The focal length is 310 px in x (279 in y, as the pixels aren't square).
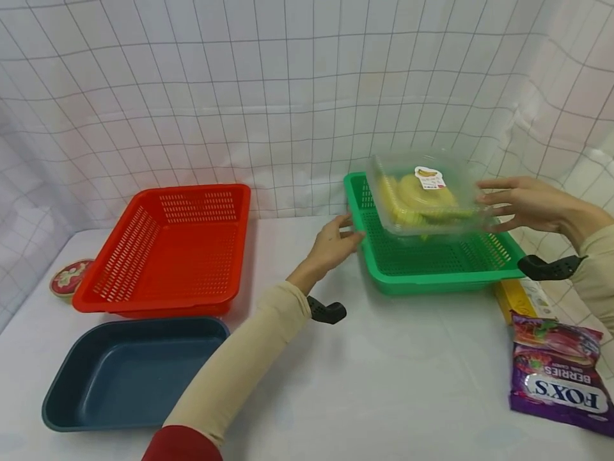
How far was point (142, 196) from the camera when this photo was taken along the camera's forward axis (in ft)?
2.223

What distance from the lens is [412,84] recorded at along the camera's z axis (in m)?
0.581

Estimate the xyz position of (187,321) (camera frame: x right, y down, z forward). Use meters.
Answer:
(-0.215, 0.182, 0.544)

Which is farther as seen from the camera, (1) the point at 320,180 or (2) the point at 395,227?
(1) the point at 320,180

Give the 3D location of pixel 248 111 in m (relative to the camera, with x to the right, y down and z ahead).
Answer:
(-0.111, -0.250, 0.575)

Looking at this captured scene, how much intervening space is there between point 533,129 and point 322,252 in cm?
41.2

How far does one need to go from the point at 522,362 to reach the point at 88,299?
2.217ft

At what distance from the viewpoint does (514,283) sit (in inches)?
22.15

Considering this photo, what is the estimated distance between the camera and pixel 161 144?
2.030ft

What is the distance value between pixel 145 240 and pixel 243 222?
0.239 m

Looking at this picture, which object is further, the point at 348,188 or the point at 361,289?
the point at 348,188

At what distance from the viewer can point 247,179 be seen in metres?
0.696

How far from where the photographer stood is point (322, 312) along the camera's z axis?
416 millimetres

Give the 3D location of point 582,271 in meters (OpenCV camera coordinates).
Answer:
(0.307, 0.050, 0.350)

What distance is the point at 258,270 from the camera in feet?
2.112

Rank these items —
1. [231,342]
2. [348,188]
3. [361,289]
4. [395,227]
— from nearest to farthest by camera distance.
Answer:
1. [231,342]
2. [395,227]
3. [361,289]
4. [348,188]

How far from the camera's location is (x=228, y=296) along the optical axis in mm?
468

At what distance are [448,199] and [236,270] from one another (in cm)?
39.3

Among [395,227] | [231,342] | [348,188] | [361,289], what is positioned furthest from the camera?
[348,188]

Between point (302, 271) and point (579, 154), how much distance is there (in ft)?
1.490

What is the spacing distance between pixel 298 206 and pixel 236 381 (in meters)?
0.484

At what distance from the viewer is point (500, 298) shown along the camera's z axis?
22.25 inches
